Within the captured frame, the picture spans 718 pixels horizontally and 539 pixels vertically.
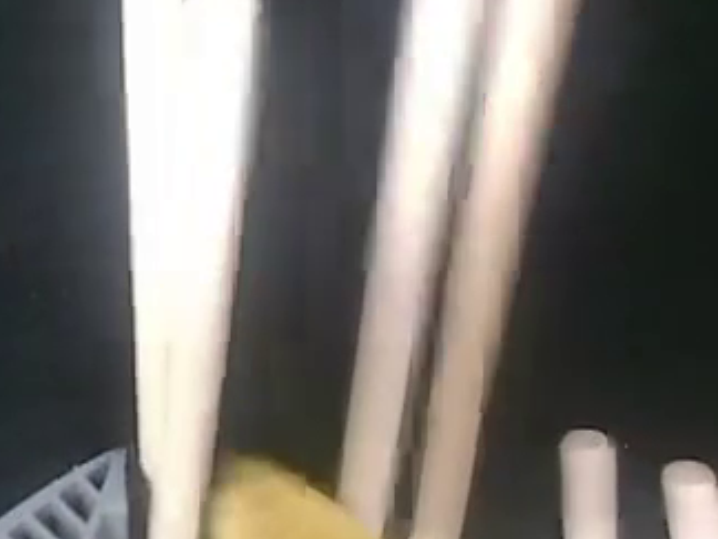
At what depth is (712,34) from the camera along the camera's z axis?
0.315 feet

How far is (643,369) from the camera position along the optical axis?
0.110 metres

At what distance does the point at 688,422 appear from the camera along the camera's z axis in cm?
11.3

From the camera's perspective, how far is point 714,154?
10.1cm

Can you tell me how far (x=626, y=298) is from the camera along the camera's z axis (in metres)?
0.106

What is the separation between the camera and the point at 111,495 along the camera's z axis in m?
0.109

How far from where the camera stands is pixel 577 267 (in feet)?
0.343

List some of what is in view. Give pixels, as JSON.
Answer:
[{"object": "chopstick", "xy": [187, 234]}]

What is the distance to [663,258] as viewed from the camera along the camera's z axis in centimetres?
10.5
